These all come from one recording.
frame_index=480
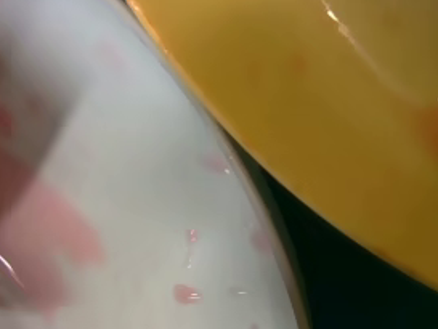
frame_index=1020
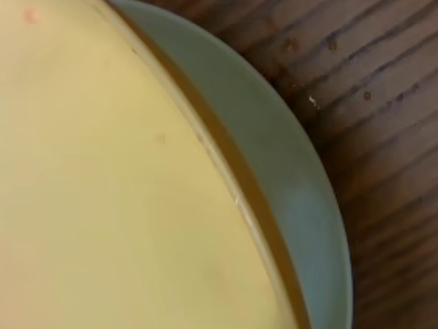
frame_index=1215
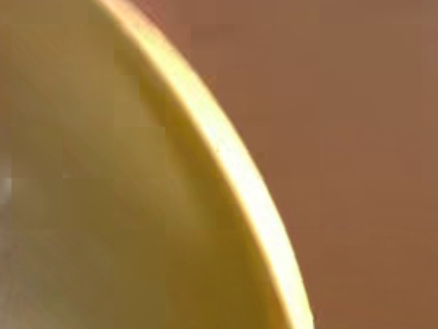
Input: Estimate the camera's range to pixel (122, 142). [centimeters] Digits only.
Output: 12.4
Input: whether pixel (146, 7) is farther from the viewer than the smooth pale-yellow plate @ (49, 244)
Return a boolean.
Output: true
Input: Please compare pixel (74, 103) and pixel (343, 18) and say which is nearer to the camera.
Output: pixel (74, 103)
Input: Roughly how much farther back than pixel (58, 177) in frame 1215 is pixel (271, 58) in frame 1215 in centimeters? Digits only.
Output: 38.6
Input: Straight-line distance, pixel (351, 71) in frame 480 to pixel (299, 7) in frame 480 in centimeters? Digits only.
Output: 1.3
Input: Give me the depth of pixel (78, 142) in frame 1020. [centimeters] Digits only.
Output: 10.6
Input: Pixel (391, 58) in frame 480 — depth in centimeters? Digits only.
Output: 8.2
